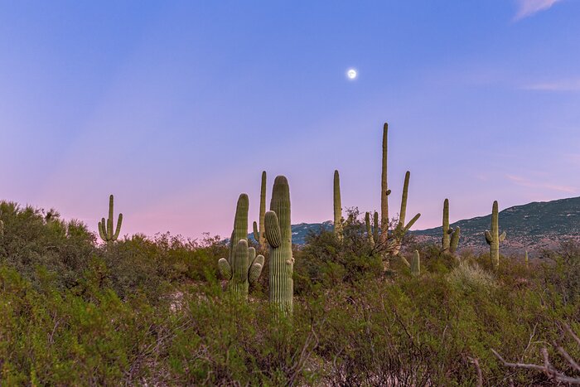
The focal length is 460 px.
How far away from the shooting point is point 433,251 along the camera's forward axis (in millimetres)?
25062

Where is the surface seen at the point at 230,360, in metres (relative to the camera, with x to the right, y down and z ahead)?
(-0.53, 1.49, 4.14)

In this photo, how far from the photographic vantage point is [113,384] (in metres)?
3.67

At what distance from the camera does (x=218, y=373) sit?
4035 mm

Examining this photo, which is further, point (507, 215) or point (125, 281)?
point (507, 215)

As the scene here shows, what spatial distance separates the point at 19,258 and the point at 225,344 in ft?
38.9

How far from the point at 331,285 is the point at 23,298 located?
4104 millimetres

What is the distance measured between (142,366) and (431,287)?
252 inches

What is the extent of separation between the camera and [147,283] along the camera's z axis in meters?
13.4

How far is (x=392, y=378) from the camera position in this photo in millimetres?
4910

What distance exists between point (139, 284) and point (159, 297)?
2.90 feet

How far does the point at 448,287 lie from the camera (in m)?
9.02

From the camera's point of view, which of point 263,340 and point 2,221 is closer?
point 263,340

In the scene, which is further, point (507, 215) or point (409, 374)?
point (507, 215)

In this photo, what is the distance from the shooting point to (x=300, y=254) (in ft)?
65.0

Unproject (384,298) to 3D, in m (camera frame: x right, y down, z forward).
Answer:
(1.24, 1.39, 6.11)

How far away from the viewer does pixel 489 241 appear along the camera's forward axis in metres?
24.0

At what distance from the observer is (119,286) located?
41.3 feet

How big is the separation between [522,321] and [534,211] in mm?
75933

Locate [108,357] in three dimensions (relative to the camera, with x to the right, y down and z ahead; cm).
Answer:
(-155, 141, 397)

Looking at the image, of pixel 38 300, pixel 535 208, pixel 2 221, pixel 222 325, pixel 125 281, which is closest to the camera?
pixel 222 325

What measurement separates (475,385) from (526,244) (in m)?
58.4

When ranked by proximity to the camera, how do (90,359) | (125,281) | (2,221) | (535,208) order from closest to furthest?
1. (90,359)
2. (125,281)
3. (2,221)
4. (535,208)
